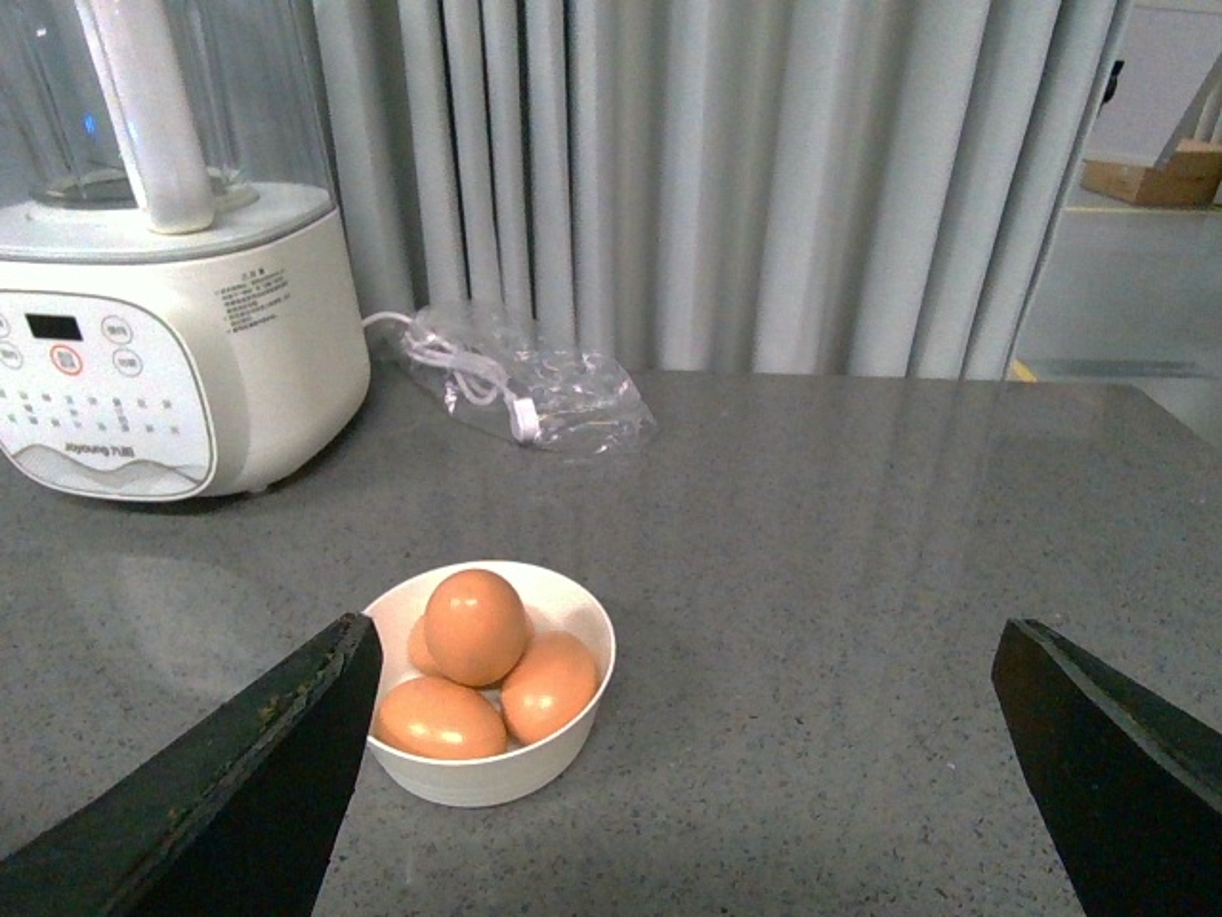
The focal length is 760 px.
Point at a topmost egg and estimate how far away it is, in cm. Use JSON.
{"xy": [478, 629], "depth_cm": 32.4}
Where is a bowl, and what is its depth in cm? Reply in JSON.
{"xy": [558, 602], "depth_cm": 37.0}
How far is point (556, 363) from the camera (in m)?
0.61
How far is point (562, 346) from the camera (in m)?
0.64
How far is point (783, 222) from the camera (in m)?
0.64
